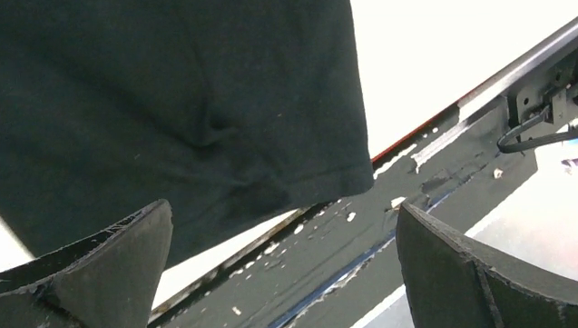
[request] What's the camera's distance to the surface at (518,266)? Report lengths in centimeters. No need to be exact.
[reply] The camera is 9 centimeters from the surface at (518,266).
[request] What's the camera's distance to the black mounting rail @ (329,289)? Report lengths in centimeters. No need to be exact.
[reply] The camera is 30 centimeters from the black mounting rail @ (329,289).
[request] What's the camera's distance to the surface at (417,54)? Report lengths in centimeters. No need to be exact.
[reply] The camera is 27 centimeters from the surface at (417,54).
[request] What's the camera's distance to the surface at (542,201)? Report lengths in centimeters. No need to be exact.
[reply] The camera is 40 centimeters from the surface at (542,201).
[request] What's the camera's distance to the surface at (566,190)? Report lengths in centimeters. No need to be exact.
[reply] The camera is 42 centimeters from the surface at (566,190).
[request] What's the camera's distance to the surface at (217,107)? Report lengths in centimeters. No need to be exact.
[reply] The camera is 21 centimeters from the surface at (217,107).
